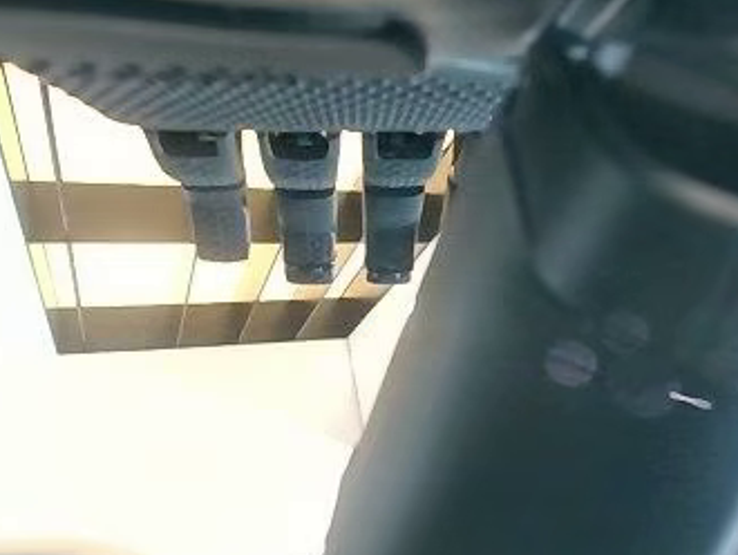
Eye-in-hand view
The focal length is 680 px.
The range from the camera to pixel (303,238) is 6.2 inches.
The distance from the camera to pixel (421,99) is 2.8 inches.
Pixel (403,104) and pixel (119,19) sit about 1.2 inches from each other.
